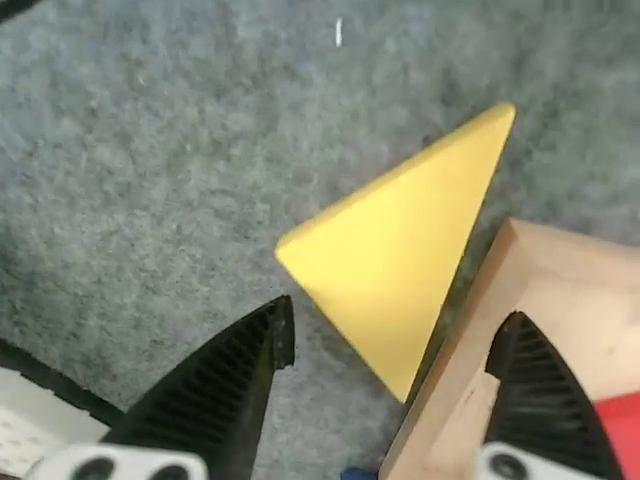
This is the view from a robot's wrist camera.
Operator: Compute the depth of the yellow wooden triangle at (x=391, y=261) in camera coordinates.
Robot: 134 millimeters
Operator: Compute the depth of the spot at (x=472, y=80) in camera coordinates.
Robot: 114 millimeters
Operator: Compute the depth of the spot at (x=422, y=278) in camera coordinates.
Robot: 136 millimeters
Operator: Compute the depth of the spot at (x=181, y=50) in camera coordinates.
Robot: 113 millimeters
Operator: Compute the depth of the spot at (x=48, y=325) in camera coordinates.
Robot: 163 millimeters
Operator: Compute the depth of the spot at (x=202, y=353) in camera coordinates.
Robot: 103 millimeters
